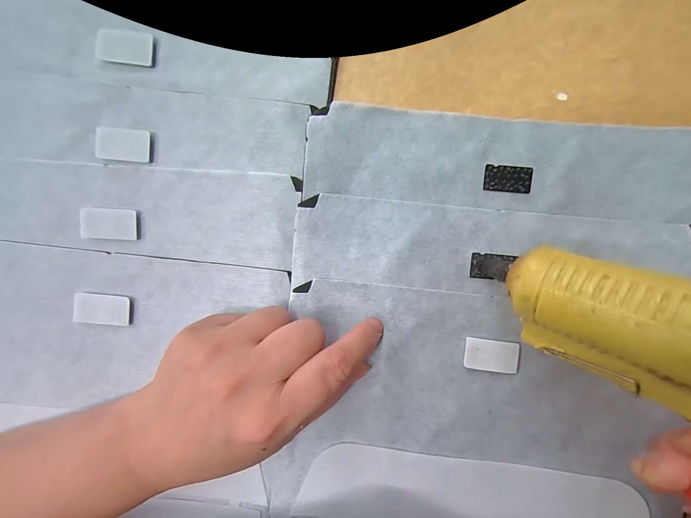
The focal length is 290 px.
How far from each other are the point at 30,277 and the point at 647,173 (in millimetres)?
394

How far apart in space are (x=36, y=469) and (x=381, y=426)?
182mm

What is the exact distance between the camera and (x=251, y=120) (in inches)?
7.19

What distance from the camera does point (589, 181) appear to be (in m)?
0.184

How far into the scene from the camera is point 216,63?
18.3cm

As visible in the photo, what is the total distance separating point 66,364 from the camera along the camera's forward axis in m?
0.189

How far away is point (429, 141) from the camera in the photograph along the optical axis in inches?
7.27

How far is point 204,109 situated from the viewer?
184 mm

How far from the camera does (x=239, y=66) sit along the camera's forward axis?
0.183 metres

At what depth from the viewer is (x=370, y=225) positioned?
0.187m

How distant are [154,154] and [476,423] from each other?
26.3cm

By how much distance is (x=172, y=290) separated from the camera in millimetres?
188

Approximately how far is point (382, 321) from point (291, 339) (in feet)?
0.211

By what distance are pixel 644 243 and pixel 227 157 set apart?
0.863 feet

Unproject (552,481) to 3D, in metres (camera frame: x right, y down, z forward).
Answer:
(0.128, 0.138, 0.183)

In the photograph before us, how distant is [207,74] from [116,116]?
0.206ft

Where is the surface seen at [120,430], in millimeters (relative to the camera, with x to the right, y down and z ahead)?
(-119, 91, 156)

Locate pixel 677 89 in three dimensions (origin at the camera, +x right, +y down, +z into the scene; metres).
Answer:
(0.205, -0.105, 0.182)
